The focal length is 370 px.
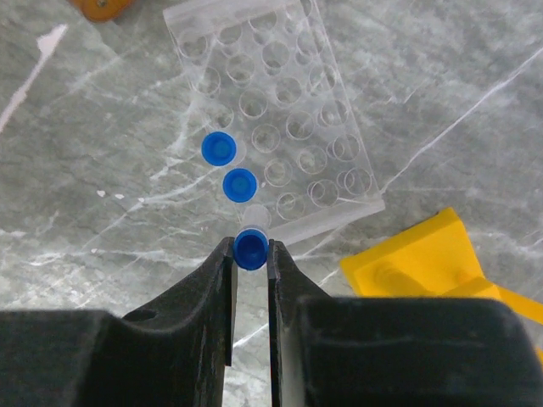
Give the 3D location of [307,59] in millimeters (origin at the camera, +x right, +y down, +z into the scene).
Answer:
(22, -86, 219)

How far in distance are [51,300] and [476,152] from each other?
0.920 ft

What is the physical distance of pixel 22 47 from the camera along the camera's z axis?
20.9 centimetres

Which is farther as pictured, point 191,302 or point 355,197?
point 355,197

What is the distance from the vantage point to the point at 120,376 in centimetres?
3.9

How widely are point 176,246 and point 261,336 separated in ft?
0.26

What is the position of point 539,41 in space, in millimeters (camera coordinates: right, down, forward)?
(167, -101, 227)

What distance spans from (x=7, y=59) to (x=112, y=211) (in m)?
0.11

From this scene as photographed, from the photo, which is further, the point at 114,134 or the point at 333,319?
the point at 114,134

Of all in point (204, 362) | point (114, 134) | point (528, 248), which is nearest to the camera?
point (204, 362)

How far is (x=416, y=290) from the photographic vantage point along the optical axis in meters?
0.20

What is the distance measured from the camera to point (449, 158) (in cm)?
23.1

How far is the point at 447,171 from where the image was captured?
23.2 cm

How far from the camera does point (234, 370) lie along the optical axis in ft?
0.77

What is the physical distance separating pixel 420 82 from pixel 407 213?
81 millimetres

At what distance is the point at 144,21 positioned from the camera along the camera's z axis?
212mm

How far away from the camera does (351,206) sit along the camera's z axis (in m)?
0.23
